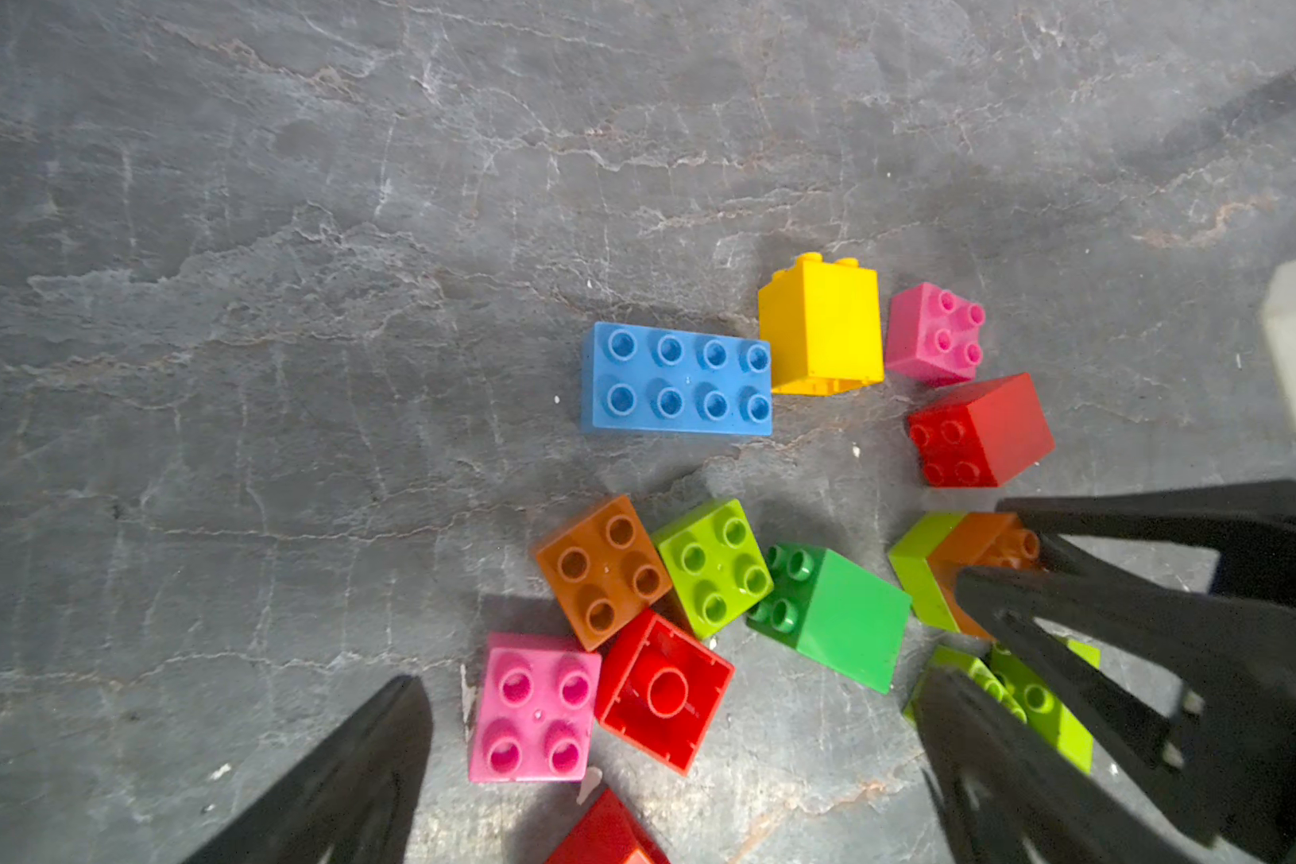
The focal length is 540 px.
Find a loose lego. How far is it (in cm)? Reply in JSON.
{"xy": [715, 566], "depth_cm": 17.1}
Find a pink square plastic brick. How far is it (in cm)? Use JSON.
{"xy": [534, 707], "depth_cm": 14.7}
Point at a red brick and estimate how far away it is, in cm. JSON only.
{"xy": [665, 691], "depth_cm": 16.1}
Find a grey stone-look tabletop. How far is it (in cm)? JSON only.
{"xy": [283, 254], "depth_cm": 15.6}
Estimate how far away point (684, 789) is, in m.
0.179
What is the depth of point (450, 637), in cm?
15.9
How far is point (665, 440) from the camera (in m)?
0.191
